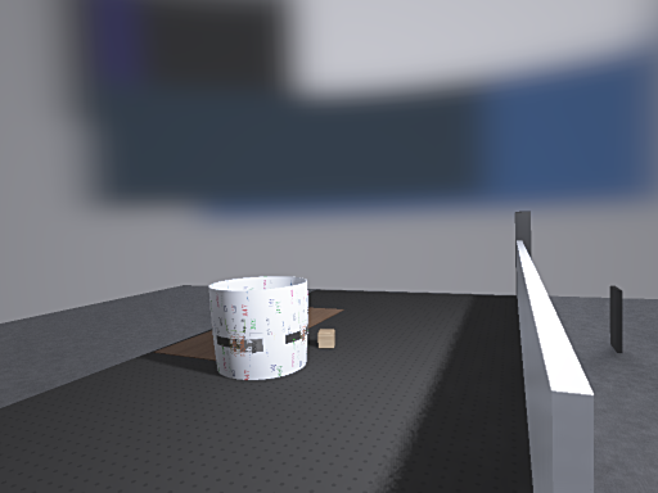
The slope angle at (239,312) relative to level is 88 degrees.
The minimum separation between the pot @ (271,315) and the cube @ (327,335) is 6.2 centimetres.
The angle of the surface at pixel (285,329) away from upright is 3 degrees.
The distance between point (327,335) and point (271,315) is 25.8 centimetres.
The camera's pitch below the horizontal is 3 degrees.
